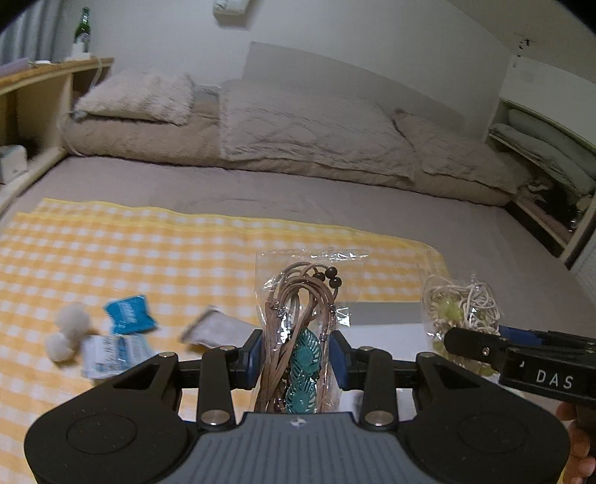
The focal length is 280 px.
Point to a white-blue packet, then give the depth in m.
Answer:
(111,353), 0.257 m

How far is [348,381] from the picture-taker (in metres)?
0.097

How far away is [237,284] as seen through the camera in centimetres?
43.2

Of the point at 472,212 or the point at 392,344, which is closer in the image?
the point at 392,344

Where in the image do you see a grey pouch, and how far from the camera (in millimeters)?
(220,329), 337 millimeters

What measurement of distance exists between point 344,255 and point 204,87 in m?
0.879

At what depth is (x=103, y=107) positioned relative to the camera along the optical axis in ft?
1.809

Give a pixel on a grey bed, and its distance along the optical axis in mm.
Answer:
(298,193), 722 mm

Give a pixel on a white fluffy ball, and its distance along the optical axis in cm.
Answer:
(69,335), 23.6 cm

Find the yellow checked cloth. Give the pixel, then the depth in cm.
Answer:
[149, 260], 41.5 cm

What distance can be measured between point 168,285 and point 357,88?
1.135 metres

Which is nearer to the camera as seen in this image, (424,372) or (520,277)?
(424,372)

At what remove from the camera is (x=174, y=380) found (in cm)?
8.2

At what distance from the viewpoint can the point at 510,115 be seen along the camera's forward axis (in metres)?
1.059

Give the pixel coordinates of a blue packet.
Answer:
[128,314]

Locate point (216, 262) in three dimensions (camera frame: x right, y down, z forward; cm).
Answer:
(-13.7, -1.5, 45.5)

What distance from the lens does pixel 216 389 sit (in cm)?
7.3

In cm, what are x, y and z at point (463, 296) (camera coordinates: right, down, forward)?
(11.5, 1.7, 16.7)

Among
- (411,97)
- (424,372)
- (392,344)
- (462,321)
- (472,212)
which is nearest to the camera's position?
(424,372)

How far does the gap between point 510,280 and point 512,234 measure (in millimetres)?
457

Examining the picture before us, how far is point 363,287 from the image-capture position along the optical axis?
19.45 inches

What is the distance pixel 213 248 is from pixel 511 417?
1.577ft

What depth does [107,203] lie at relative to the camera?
470 mm
